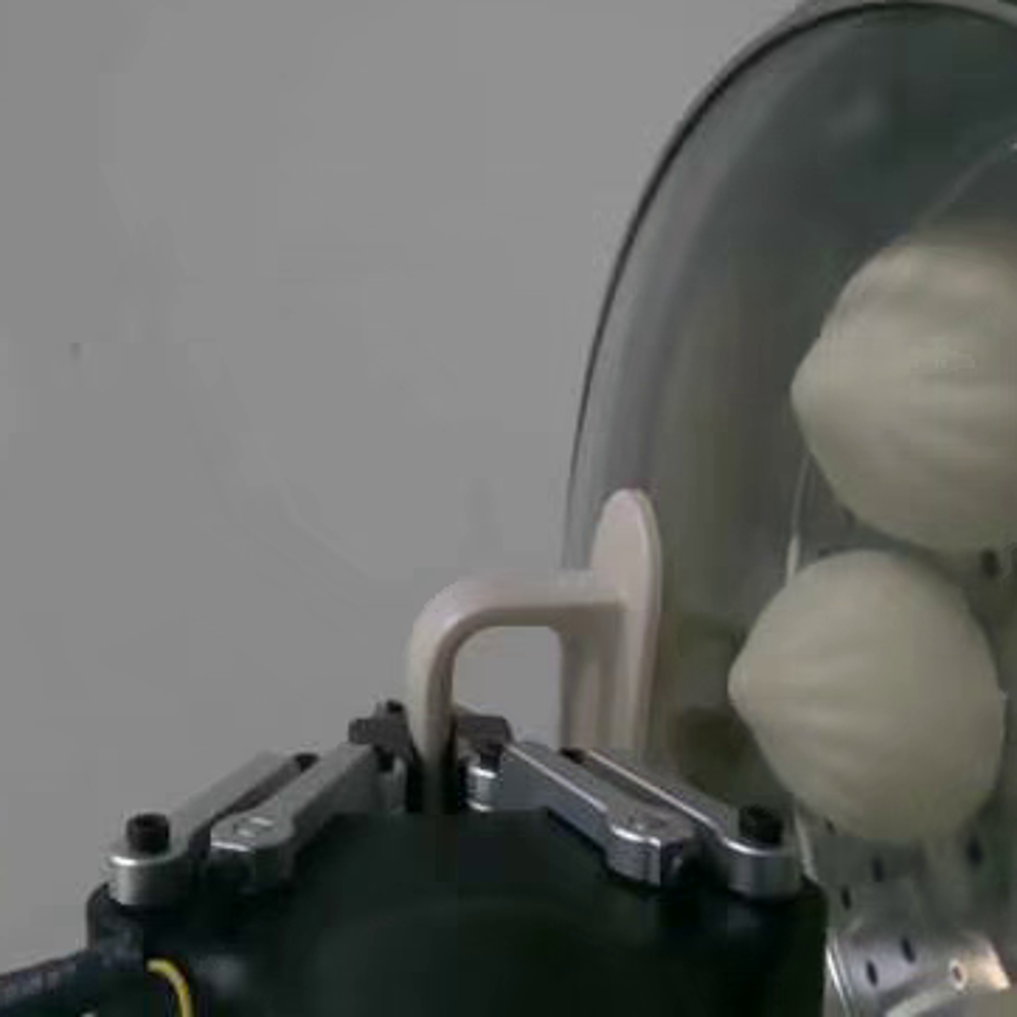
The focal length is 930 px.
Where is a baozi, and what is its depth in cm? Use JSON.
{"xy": [863, 684], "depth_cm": 22.7}
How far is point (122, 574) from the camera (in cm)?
49.0
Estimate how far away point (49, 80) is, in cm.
48.2
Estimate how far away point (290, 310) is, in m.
0.487
